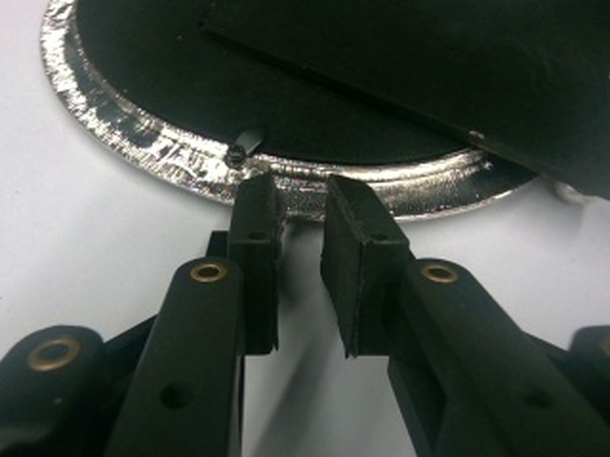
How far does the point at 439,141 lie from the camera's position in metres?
0.11

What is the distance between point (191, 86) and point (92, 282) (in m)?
0.07

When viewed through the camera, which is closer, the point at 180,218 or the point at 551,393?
the point at 551,393

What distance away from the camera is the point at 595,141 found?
0.371 ft

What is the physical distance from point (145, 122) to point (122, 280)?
48 millimetres

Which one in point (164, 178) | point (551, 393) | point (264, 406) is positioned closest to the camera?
point (551, 393)

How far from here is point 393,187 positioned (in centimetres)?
10.8

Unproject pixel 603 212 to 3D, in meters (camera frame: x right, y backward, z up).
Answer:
(0.083, -0.121, 0.005)

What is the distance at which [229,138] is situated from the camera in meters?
0.11

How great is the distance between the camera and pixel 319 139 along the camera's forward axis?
112 mm

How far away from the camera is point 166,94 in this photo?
0.12 metres

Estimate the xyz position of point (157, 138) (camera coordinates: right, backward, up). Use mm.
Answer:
(-44, -120, 27)

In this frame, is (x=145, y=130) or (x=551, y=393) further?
(x=145, y=130)

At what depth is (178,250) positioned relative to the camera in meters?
0.11

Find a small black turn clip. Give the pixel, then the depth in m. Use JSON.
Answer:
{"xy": [244, 145], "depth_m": 0.110}

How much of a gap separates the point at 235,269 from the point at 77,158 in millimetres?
81

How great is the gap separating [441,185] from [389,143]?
0.02 metres

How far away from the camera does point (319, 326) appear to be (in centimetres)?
10.4
